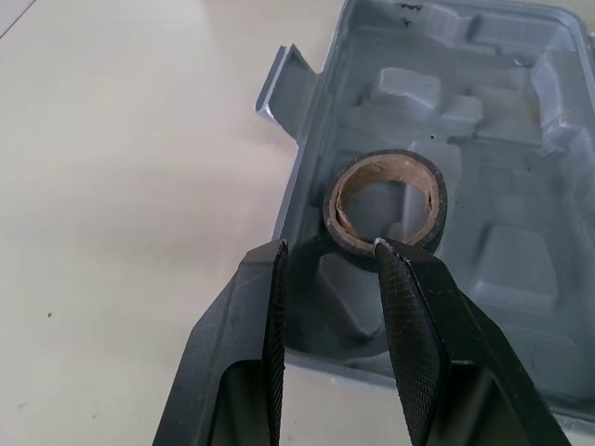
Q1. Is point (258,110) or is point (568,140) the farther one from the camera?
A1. point (568,140)

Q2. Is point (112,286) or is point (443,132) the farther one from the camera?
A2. point (443,132)

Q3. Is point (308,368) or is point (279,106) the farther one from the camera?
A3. point (279,106)

